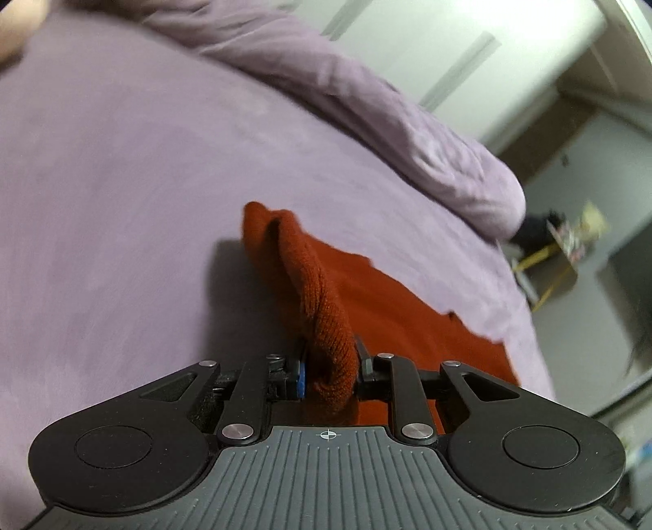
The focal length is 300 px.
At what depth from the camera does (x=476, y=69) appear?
1.53 meters

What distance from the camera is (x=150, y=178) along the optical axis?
0.874 ft

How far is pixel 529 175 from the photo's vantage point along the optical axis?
8.664 feet

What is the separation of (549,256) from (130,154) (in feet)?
8.63

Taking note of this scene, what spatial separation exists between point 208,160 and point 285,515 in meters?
0.37

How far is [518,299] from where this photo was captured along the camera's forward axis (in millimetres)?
735

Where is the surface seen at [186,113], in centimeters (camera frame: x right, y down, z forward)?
(-20.6, -23.1, 37.4)

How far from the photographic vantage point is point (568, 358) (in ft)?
4.99

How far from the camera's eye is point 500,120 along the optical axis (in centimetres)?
172.6

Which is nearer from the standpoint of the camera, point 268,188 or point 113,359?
point 113,359

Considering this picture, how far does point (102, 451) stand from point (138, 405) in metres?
0.02

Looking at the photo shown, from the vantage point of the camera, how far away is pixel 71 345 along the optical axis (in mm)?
142

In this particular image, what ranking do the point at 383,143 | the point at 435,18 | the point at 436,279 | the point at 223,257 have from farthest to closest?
the point at 435,18, the point at 383,143, the point at 436,279, the point at 223,257

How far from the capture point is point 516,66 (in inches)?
55.95

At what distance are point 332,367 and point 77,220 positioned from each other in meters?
0.24

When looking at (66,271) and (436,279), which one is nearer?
(66,271)

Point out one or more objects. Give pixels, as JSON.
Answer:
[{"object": "sweater", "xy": [326, 321]}]

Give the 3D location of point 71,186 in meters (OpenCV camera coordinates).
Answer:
(-0.236, -0.077, 0.200)
